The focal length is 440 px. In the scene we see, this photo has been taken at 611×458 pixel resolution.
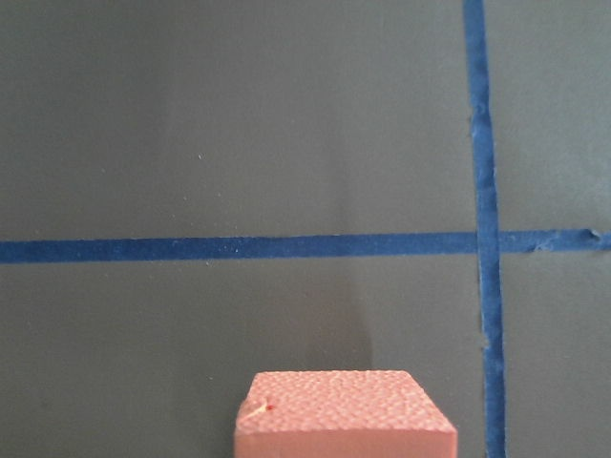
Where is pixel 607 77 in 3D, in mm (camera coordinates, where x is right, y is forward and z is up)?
(140, 205, 71)

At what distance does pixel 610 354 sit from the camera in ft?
0.640

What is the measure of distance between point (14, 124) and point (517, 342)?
24.5 cm

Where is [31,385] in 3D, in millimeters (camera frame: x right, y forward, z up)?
(-119, 191, -67)

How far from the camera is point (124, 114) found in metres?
0.201

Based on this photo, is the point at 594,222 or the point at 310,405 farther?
the point at 594,222

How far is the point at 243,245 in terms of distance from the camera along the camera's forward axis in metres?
0.197

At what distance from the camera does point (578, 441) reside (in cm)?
19.2

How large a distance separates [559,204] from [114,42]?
216mm

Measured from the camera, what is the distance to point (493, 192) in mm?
200

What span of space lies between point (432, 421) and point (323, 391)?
0.123ft

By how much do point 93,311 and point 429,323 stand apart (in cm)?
14.7

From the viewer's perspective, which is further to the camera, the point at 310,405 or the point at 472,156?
the point at 472,156

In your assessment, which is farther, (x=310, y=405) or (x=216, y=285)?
(x=216, y=285)

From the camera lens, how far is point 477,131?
20.2cm

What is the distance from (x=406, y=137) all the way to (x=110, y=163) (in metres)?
0.134

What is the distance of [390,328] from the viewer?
195 mm

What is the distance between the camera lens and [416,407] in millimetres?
136

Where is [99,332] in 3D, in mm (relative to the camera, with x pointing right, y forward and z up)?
(-90, 193, -44)

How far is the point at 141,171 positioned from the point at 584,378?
8.52 inches

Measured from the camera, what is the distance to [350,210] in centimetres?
19.9
